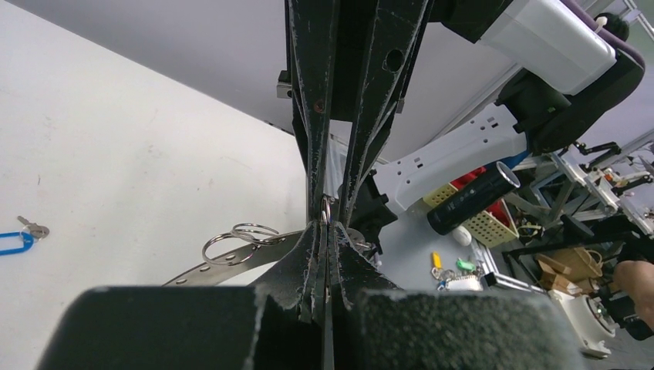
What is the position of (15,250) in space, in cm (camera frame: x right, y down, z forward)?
(-30.2, 6.0, 31.6)

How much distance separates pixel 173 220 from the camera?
1.419 feet

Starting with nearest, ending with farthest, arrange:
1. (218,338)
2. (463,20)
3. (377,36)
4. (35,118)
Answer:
1. (218,338)
2. (377,36)
3. (463,20)
4. (35,118)

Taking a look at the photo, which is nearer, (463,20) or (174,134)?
(463,20)

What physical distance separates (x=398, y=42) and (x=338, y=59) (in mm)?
29

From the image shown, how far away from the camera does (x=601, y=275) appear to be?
3.283 metres

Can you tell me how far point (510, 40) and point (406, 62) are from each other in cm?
20.0

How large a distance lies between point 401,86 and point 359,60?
24 mm

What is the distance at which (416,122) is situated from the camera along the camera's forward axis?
0.793 m

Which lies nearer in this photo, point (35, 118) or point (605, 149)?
point (35, 118)

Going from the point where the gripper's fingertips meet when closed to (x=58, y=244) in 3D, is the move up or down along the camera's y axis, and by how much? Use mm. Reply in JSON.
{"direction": "down", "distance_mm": 40}

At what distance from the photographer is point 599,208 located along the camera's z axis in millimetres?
3011

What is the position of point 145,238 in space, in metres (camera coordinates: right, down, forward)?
(-0.222, 0.060, 0.397)

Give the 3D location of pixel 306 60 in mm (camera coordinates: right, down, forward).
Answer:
(-11, -57, 149)

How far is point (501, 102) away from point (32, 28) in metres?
0.668

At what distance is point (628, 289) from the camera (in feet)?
2.800

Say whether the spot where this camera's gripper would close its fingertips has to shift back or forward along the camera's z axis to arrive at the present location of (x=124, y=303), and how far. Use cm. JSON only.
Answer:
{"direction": "back", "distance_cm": 11.7}

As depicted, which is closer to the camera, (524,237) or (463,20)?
(463,20)

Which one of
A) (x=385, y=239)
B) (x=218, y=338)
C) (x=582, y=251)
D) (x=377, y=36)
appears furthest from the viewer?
(x=582, y=251)

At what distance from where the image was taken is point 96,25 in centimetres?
55.5

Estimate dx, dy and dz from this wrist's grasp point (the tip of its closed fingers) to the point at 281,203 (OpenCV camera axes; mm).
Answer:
(-83, 8, 413)

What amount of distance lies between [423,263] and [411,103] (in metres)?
0.352

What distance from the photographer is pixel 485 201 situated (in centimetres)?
74.0

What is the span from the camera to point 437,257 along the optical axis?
0.739m

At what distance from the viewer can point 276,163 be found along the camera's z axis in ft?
2.029

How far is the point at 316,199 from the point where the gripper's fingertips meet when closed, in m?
0.018

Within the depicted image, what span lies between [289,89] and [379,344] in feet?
0.638
